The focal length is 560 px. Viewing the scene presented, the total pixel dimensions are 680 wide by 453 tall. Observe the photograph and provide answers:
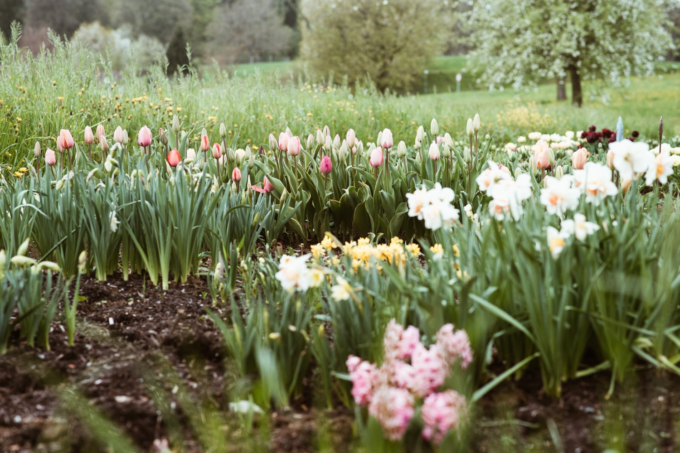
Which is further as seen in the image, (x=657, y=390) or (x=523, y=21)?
(x=523, y=21)

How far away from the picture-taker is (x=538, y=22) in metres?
14.6

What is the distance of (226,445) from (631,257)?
4.11 feet

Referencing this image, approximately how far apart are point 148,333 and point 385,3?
23581 millimetres

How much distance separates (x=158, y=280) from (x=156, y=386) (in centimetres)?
111

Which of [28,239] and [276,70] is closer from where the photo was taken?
[28,239]

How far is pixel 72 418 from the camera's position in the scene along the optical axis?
57.2 inches

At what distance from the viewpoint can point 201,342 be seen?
6.31 feet

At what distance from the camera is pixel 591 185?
180 cm

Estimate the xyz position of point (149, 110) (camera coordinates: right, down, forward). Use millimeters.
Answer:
(-1808, -1101, 5281)

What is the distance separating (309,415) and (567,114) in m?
10.0

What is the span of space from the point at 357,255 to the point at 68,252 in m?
1.27

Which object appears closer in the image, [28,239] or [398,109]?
[28,239]

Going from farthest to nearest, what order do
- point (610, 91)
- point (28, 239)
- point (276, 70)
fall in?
1. point (610, 91)
2. point (276, 70)
3. point (28, 239)

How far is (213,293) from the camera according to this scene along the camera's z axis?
2227 millimetres

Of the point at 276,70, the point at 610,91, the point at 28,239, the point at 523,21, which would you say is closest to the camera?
the point at 28,239

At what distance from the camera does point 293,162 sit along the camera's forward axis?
3.47 meters

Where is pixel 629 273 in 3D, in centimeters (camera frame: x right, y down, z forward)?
(85, 14, 164)

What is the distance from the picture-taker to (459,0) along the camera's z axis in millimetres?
17984

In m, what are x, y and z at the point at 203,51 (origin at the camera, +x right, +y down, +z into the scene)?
(-10.72, -13.78, 43.69)

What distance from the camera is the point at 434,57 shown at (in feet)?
93.7

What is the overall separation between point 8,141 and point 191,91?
2.30 metres

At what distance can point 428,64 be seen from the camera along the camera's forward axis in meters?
30.0
